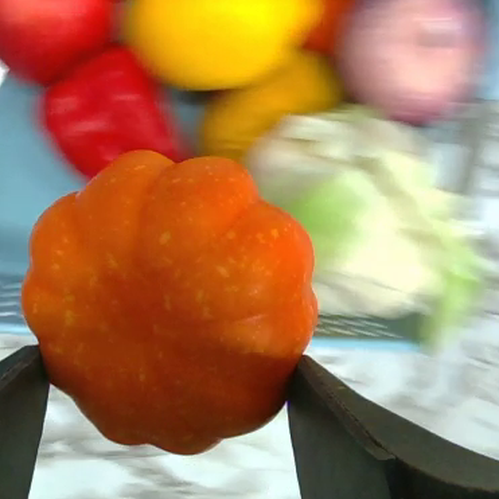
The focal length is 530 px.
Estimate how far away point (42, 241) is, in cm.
13.3
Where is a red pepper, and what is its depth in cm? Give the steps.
Position in the image: (106, 110)
Endpoints: (58, 147), (163, 95)
Size in the image = sqrt((163 - 58)**2 + (147 - 95)**2) = 117 px
Physical size ~ 5.8 cm
Depth = focal length * physical size / size in the image = 530 * 5.8 / 117 = 26.3 cm
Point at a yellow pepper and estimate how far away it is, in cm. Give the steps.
Position in the image: (241, 114)
Endpoints: (200, 144), (331, 68)
Size in the image = sqrt((331 - 200)**2 + (144 - 68)**2) = 151 px
Physical size ~ 8.0 cm
Depth = focal length * physical size / size in the image = 530 * 8.0 / 151 = 28.1 cm
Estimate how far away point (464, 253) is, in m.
0.23
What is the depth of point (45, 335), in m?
0.14
